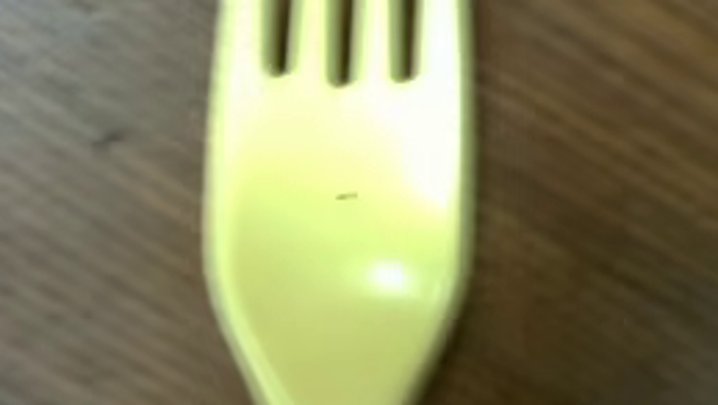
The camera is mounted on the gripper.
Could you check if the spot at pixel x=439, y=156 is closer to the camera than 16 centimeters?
Yes.

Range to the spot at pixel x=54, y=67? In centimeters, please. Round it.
10 centimeters.

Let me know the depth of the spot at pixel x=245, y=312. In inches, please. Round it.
4 inches.

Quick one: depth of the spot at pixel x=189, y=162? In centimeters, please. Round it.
10 centimeters.

